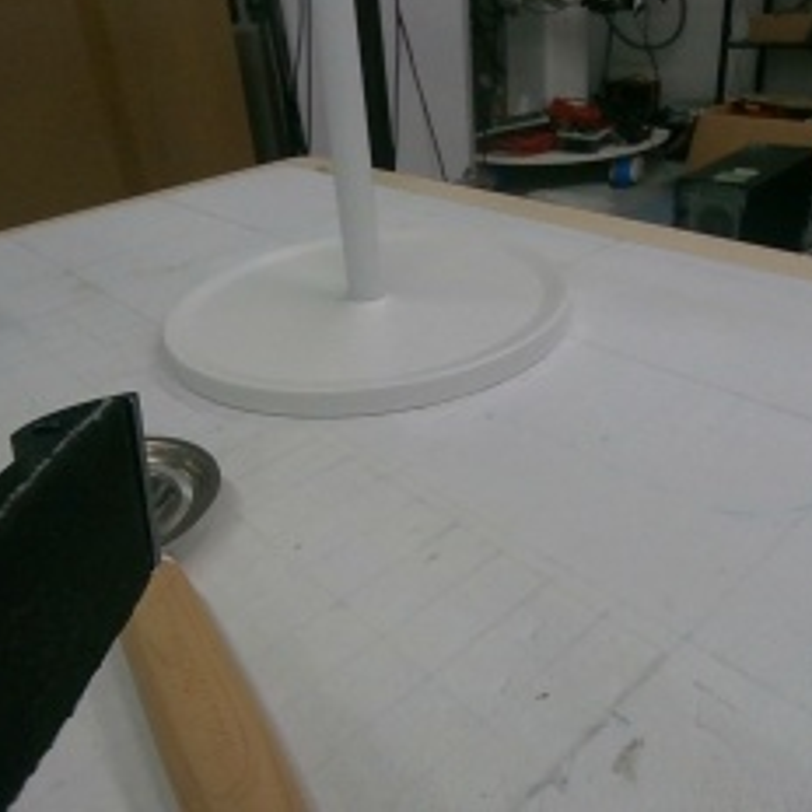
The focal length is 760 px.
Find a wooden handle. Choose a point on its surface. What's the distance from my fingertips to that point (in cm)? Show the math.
Where the fingertips would meet: pixel (485, 449), depth ≈ 11.2 cm
Wooden handle: pixel (229, 768), depth ≈ 15.8 cm
Forward = object depth − fingertip depth = 15.8 − 11.2 = 4.6 cm
Right of the fingertips ≈ -5.0 cm
Down from the fingertips ≈ 7.0 cm
Total distance = √(forward² + right² + down²) = √(4.6² + (-5.0)² + 7.0²) = 9.8 cm
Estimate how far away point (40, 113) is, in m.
1.730
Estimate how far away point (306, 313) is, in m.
0.380
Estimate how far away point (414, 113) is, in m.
2.679
